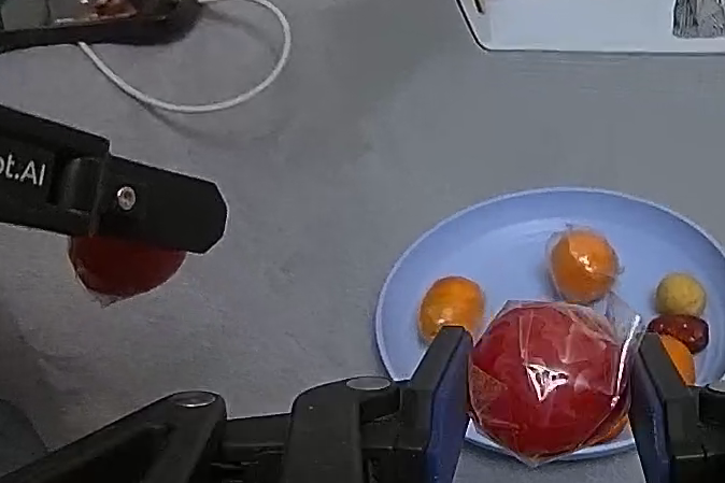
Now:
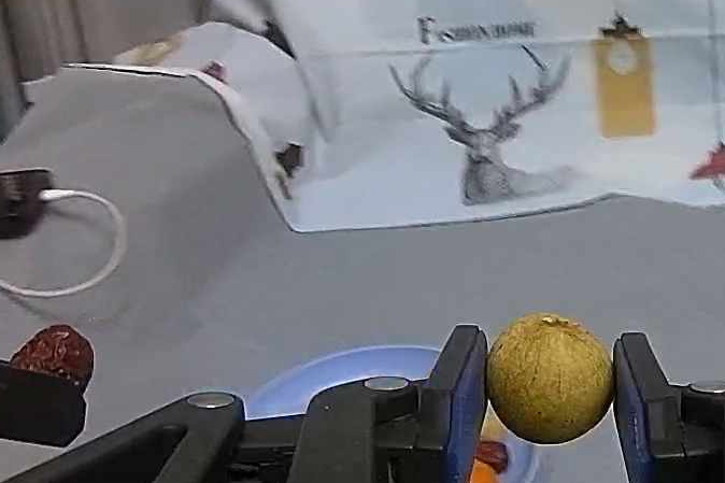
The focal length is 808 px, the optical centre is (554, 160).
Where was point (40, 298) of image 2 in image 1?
[185, 113]
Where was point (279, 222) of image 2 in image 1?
[468, 37]
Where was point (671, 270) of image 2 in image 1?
out of view
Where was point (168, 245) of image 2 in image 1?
[341, 56]
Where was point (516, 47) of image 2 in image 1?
out of view
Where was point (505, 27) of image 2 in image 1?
out of view
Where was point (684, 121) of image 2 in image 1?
out of view
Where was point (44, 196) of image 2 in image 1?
out of view
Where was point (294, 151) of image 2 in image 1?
out of view
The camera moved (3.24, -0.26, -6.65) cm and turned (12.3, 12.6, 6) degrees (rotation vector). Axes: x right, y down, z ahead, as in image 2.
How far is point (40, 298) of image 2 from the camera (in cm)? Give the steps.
Same point in image 1: (185, 113)
Lens distortion: too large to triangulate
Estimated depth: about 40.5 cm
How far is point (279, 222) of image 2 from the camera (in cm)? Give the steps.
Same point in image 1: (468, 37)
Lens distortion: too large to triangulate
Estimated depth: about 73.2 cm
